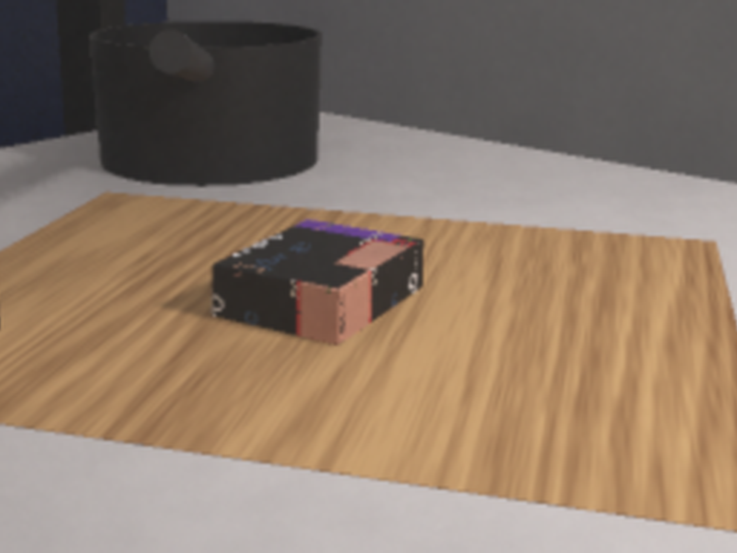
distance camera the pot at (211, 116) 722 mm.
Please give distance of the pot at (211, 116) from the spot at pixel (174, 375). 315 mm.
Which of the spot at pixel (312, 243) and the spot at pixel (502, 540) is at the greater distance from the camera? The spot at pixel (312, 243).
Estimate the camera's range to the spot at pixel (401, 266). 524 mm.
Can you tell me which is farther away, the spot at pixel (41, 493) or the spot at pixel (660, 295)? The spot at pixel (660, 295).
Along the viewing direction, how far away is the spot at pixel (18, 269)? 566 mm.
